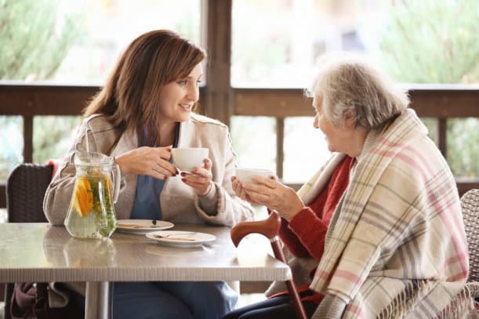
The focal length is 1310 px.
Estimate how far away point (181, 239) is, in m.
3.00
